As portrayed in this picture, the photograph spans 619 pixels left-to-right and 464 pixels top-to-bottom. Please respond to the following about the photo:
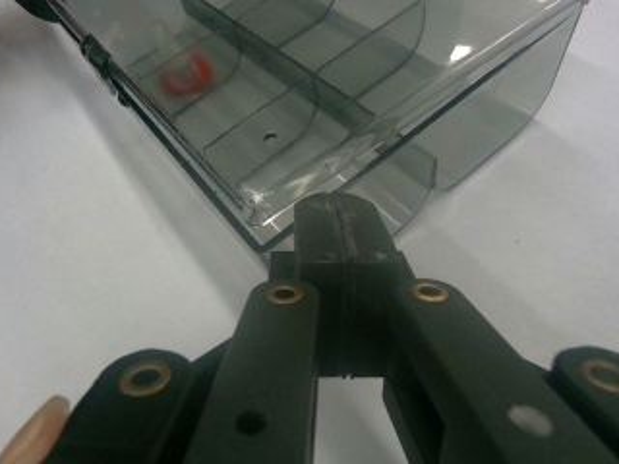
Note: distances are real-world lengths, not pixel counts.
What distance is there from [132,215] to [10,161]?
90 millimetres

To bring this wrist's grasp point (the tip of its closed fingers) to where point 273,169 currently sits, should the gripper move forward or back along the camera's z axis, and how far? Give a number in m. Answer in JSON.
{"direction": "forward", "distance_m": 0.057}

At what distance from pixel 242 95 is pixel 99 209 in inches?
3.25

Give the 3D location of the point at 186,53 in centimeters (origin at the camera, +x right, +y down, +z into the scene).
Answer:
(-6.6, -9.6, 22.2)

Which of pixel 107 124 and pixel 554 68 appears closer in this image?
pixel 554 68

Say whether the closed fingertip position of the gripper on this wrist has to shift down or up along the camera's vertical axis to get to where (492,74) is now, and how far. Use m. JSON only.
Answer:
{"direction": "up", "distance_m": 0.050}

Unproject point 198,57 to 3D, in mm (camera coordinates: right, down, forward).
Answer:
(-57, -90, 215)

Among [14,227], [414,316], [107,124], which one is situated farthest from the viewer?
[107,124]

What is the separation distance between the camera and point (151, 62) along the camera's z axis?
22.6 cm

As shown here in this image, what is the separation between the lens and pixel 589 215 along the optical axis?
0.138m

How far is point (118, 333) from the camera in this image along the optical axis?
0.477 feet

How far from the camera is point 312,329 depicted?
0.065 m

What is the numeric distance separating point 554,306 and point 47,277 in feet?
0.593

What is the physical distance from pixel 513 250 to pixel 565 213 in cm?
2.3

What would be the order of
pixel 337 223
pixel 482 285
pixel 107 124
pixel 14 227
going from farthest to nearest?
1. pixel 107 124
2. pixel 14 227
3. pixel 482 285
4. pixel 337 223

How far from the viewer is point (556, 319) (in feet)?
0.403

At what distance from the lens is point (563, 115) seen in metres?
0.160

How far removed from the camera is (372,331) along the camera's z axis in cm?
8.1

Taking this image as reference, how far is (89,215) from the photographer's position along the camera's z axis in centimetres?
17.8

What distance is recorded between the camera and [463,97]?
11.3cm

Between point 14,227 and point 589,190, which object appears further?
point 14,227

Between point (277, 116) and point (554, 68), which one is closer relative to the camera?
point (554, 68)

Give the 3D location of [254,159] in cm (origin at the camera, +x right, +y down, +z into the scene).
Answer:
(-2.3, -3.0, 17.5)

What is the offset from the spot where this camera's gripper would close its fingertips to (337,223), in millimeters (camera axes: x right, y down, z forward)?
(0, -8, -19)

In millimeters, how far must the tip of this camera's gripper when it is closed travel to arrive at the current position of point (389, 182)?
46

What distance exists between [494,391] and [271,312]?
0.113ft

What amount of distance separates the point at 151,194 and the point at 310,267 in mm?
120
